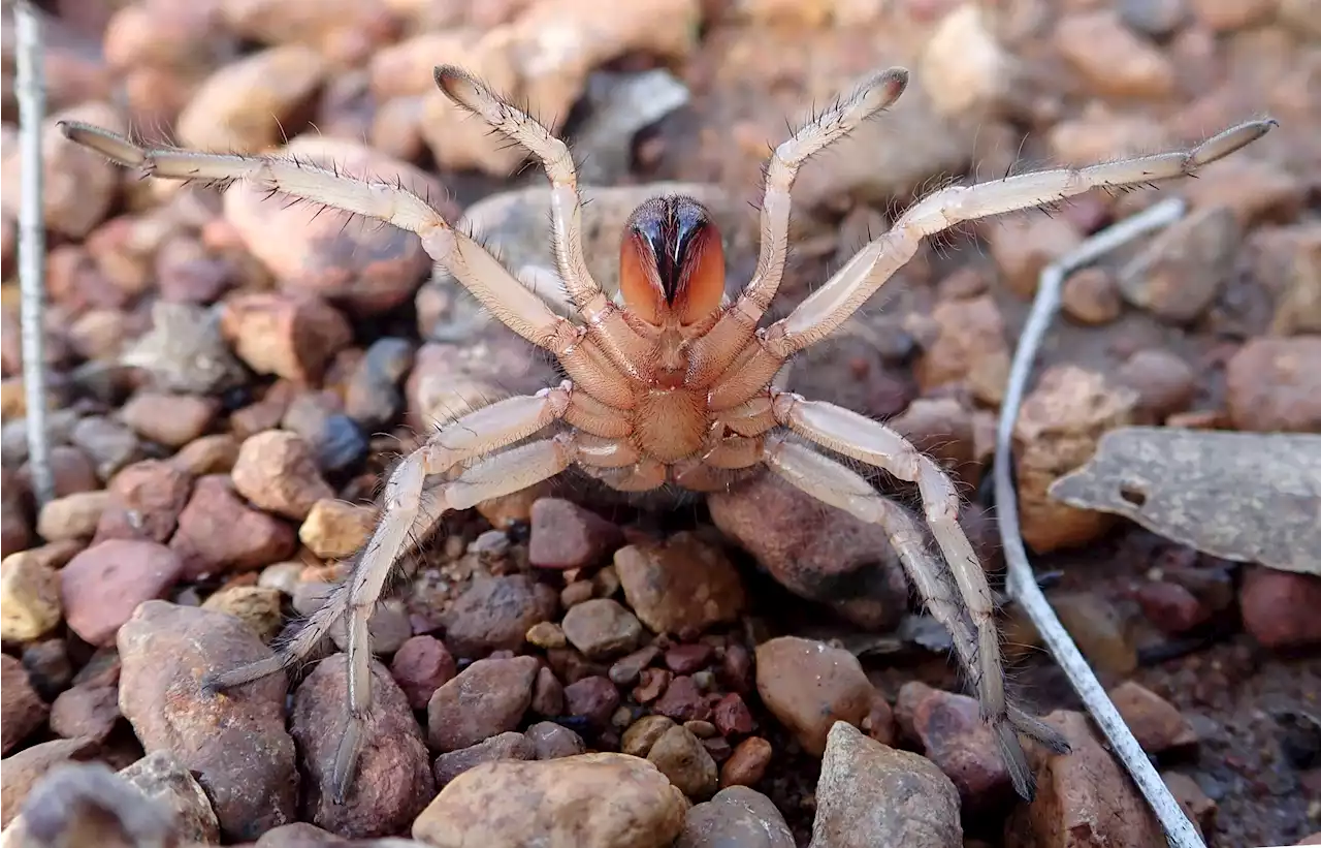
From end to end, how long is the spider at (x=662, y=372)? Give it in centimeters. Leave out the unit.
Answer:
5.6
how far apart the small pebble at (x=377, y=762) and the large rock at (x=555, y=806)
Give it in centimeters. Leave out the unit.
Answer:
0.9
